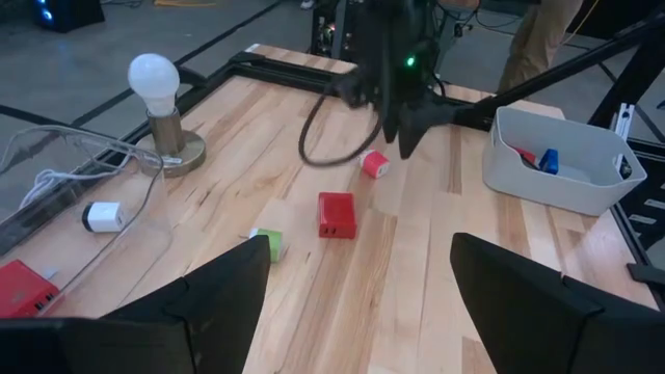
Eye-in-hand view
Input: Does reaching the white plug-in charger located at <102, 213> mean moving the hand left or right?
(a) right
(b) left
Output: (b)
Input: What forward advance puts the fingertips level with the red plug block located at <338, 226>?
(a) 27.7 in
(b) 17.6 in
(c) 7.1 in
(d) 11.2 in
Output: (d)
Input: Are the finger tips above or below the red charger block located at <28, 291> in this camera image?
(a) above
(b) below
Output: (a)
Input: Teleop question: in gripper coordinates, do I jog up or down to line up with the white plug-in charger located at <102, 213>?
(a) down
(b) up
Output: (a)
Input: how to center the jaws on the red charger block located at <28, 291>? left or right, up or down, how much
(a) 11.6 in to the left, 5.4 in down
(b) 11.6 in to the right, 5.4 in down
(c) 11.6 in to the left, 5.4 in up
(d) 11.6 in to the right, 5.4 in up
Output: (a)
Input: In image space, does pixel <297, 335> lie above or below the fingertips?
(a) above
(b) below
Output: (b)
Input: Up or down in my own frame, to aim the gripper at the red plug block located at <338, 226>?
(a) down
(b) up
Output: (a)
